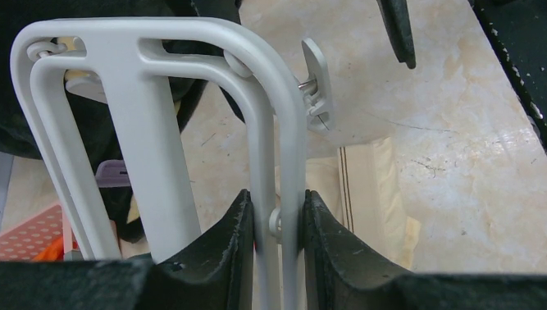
Operator: Estimate the distance between the camera and the surface at (22, 12). Use centimetres.
Robot: 35.4cm
Operator: The surface at (174, 146) and the surface at (471, 81): distance? Use centimetres.
Robot: 32.0cm
Operator: Which of these two is further from the camera: the surface at (174, 146), the surface at (490, 134)?
Robot: the surface at (490, 134)
